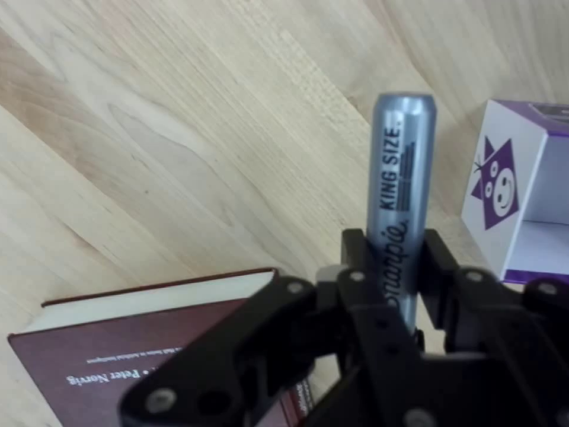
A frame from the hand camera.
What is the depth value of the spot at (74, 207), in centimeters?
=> 32.1
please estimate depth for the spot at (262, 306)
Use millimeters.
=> 111
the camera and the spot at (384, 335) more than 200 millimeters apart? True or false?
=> false
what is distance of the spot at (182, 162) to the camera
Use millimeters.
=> 298
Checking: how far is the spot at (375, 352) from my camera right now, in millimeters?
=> 88
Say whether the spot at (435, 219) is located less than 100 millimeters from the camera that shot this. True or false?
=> false
